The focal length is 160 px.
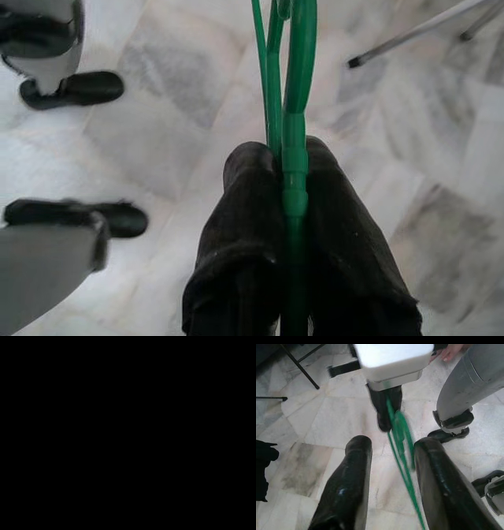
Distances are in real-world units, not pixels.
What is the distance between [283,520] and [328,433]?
58.8 cm

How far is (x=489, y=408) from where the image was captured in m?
0.73

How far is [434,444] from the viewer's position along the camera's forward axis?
0.09 meters

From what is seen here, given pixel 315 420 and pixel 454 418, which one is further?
pixel 315 420

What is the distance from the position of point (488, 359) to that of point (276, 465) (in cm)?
119.4

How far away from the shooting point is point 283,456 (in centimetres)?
101.5

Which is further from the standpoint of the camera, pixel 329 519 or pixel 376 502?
pixel 376 502

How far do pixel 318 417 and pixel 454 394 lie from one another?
0.89m

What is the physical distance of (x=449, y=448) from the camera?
733 millimetres

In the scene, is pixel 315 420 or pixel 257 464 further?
pixel 315 420

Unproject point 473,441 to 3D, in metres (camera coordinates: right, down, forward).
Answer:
(0.423, 0.023, 0.720)

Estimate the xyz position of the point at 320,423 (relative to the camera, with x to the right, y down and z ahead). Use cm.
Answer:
(-38.7, -8.2, 100.3)

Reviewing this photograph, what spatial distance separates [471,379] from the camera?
10.07 inches

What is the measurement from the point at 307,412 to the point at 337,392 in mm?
246

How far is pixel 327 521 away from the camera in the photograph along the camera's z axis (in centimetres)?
6.1

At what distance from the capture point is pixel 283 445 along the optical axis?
1.05m

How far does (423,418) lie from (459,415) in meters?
0.44

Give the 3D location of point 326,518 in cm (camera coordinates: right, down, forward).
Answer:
(-2.1, 3.2, 6.1)

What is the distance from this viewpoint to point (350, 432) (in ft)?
3.07

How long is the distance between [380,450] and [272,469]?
743 millimetres

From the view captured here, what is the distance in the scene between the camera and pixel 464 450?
0.73 metres

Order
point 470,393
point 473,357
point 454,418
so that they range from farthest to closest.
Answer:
point 454,418 → point 470,393 → point 473,357

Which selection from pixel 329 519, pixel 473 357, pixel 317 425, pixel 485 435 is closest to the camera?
pixel 329 519
